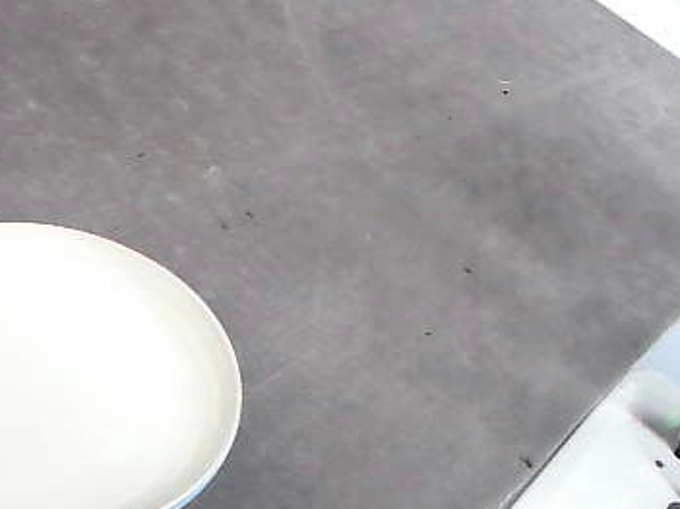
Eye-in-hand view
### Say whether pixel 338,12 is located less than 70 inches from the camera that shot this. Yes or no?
Yes.

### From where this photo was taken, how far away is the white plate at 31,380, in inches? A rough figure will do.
18 inches.

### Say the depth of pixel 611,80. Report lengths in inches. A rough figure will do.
37 inches.

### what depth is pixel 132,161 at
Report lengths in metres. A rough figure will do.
0.61 metres.

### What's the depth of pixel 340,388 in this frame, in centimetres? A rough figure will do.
53 centimetres.

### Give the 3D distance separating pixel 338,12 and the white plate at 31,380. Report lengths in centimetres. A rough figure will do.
51 centimetres.

